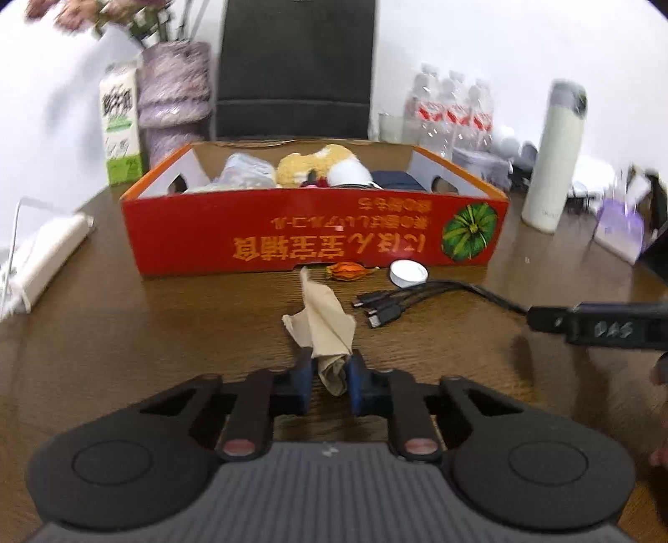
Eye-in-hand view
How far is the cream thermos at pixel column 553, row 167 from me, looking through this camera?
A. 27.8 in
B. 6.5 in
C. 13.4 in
C

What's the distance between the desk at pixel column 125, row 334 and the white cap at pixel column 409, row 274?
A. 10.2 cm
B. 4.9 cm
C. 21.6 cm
C

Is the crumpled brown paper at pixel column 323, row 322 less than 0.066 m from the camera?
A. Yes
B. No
B

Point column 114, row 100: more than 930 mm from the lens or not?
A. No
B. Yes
A

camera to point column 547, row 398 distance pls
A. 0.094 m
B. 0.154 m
B

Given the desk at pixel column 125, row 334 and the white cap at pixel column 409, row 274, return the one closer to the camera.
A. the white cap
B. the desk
B

